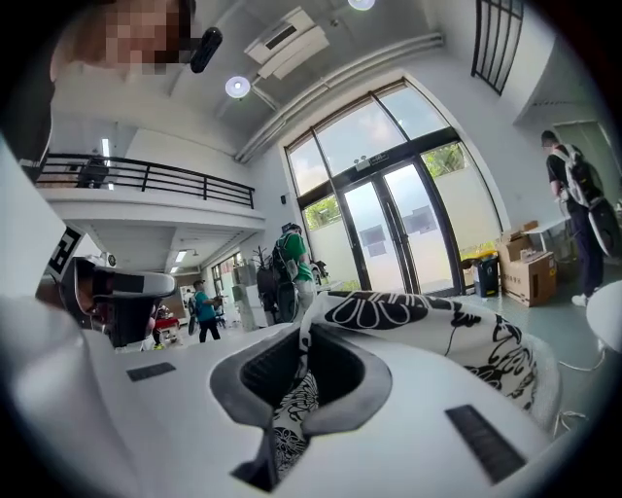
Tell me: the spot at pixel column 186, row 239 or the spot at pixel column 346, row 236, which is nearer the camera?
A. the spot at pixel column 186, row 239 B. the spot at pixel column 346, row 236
B.

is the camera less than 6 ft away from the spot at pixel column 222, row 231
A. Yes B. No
B.

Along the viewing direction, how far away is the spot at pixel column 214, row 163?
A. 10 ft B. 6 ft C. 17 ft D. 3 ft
A.

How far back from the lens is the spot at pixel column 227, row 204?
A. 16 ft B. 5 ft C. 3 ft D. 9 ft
D.

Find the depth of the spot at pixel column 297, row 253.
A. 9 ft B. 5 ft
B.

